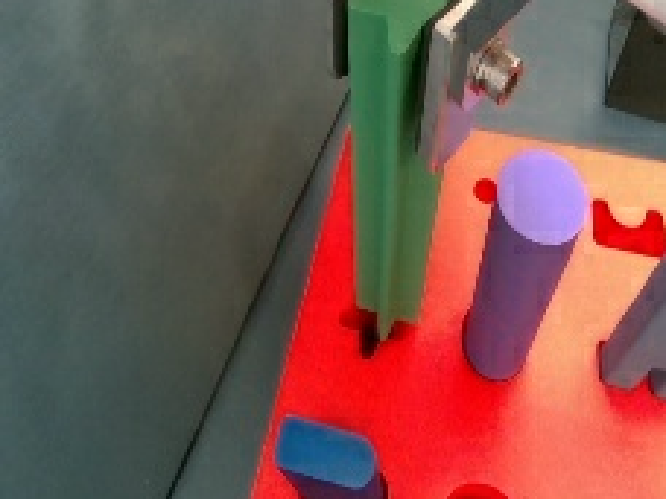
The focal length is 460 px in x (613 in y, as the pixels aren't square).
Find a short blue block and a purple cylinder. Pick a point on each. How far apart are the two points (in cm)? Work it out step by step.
Short blue block: at (328, 465), depth ≈ 17.7 cm
Purple cylinder: at (538, 214), depth ≈ 16.3 cm
Gap across the image ≈ 10.6 cm
Depth gap = 17.7 - 16.3 = 1.4 cm
Distance = √(gap across the image² + depth gap²) = √(10.6² + 1.4²) = 10.7 cm
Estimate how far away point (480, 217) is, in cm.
28.4
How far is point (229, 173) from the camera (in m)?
0.316
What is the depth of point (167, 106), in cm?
29.4
